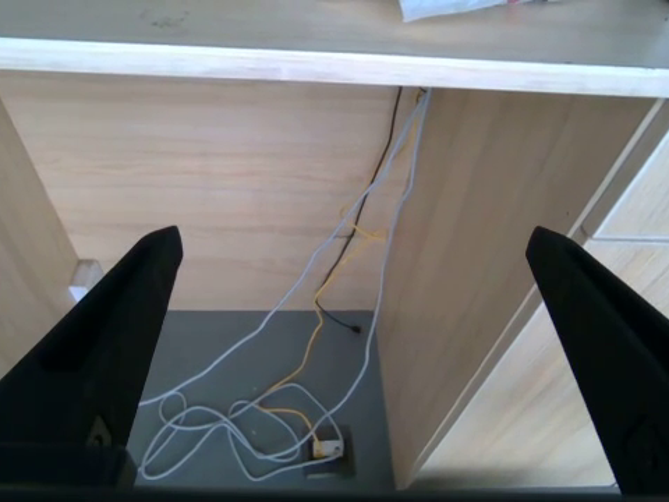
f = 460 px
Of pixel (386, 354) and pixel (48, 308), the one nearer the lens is pixel (48, 308).
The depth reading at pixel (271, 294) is 122.4 cm.
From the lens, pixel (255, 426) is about 108.2 cm away.
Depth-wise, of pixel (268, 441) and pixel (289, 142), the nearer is pixel (289, 142).
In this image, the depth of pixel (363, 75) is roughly 25.4 cm.
